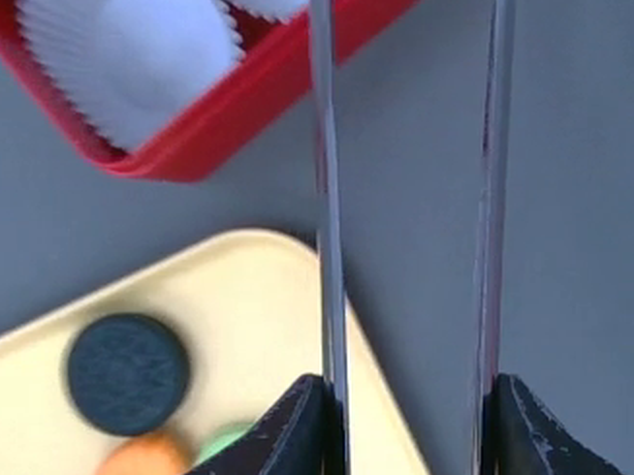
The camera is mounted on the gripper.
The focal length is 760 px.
Query: For a grab at the centre of this view, which way would the grab be too far relative to the black cookie at <128, 369>, right or left?
Result: Right
Query: Starting a slow downward pan at the top of the picture, which would a viewer see before the other: the black cookie at <128, 369> or the orange cookie at <150, 462>?
Result: The black cookie
